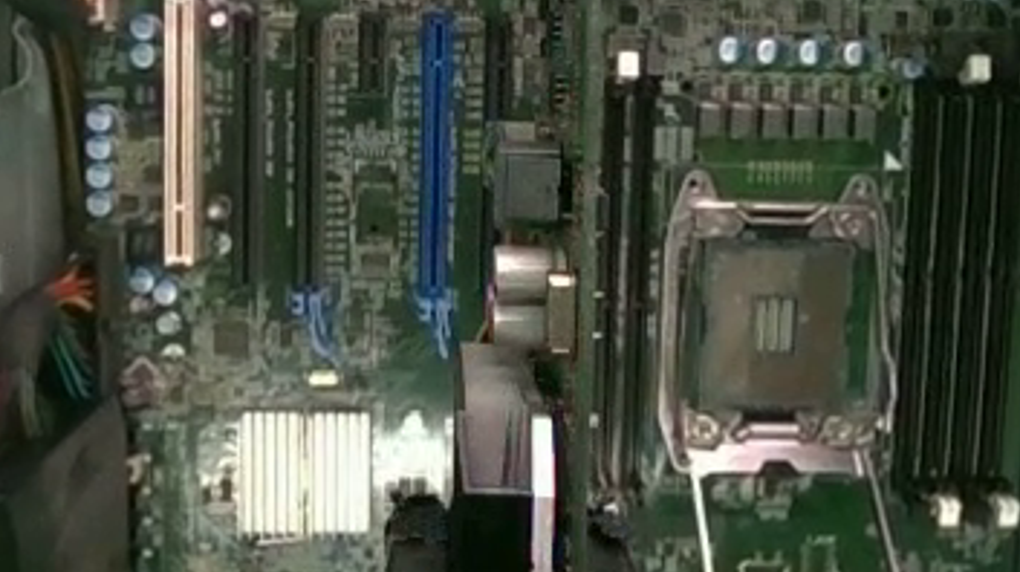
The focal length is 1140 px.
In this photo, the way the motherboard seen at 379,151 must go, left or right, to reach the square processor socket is right.
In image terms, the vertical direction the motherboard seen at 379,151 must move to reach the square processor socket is down.
